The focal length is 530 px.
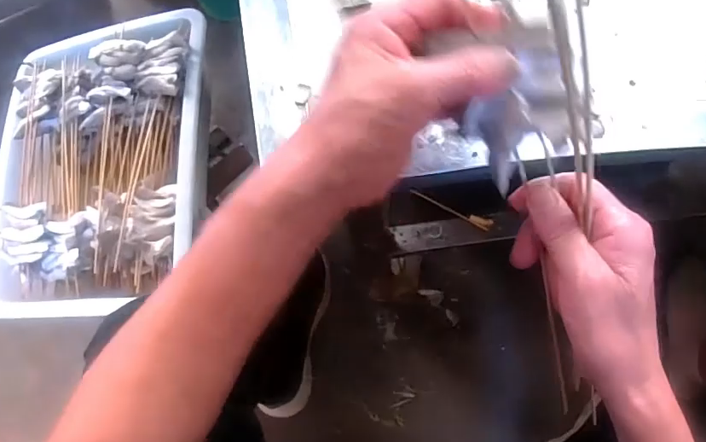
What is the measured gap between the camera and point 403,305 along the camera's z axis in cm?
79.6

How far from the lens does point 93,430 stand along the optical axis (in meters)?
0.23

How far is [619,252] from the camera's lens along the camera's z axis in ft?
0.80

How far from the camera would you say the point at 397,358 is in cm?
77.8

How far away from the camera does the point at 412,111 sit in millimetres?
228

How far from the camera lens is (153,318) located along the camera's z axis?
250mm

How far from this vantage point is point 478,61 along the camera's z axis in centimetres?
23.8

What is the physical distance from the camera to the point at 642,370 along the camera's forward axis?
0.23 m

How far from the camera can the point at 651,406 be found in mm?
226
